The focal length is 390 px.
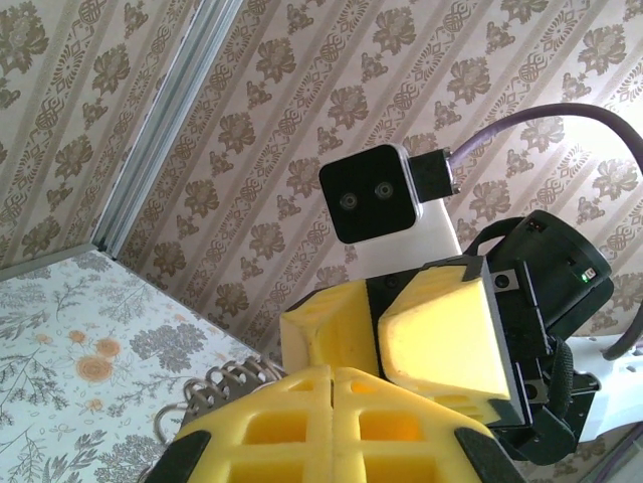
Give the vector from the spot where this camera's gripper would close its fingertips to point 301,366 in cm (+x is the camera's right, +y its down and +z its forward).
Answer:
(-0.8, 0.1, 1.8)

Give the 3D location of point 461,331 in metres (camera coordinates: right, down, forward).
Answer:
(0.036, 0.024, 0.104)

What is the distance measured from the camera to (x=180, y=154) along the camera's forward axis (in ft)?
2.278

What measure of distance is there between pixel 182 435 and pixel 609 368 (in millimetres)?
310

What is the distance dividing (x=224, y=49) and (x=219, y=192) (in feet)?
0.781

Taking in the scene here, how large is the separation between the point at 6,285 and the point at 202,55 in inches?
17.26

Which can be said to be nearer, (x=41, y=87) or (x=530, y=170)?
(x=41, y=87)

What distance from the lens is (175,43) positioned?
23.80 inches

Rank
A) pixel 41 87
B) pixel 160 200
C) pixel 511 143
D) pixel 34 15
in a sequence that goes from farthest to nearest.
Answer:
pixel 160 200
pixel 511 143
pixel 41 87
pixel 34 15

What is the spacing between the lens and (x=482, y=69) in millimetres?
609

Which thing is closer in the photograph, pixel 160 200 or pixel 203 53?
pixel 203 53

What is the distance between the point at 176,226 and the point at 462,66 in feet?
1.846

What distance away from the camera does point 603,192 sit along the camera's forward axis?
62.8 centimetres

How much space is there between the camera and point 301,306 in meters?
0.147

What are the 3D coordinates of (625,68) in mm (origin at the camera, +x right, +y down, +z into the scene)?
(455, -262, 587)

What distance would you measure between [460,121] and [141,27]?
487 millimetres

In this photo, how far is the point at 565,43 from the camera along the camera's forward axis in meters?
0.589

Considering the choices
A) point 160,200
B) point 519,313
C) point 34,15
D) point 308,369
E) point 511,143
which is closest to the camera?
point 308,369

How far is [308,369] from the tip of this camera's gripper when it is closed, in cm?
1.0

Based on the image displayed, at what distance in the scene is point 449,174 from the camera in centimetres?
18.3

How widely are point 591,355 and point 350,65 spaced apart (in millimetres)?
528

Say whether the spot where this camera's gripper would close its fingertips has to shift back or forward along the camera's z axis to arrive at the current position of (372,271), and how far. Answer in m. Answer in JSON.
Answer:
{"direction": "forward", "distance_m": 0.111}

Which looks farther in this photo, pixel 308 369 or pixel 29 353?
pixel 29 353

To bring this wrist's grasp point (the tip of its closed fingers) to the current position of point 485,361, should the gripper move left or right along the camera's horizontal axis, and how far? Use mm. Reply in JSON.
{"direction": "right", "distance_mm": 41}

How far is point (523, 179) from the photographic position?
63.7cm

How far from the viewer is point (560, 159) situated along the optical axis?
624 mm

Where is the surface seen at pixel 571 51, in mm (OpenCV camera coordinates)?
(375, -290, 590)
